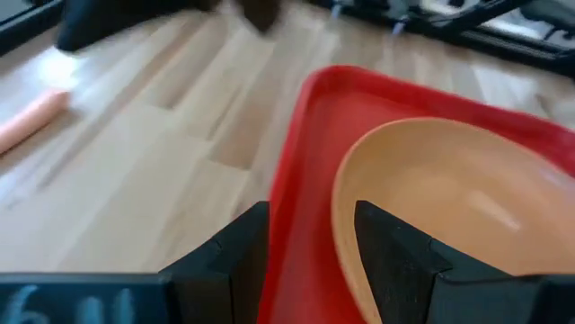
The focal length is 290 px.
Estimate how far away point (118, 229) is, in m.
0.212
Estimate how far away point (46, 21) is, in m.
0.332
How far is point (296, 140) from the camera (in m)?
0.258
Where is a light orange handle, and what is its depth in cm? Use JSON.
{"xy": [40, 112], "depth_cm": 24.6}
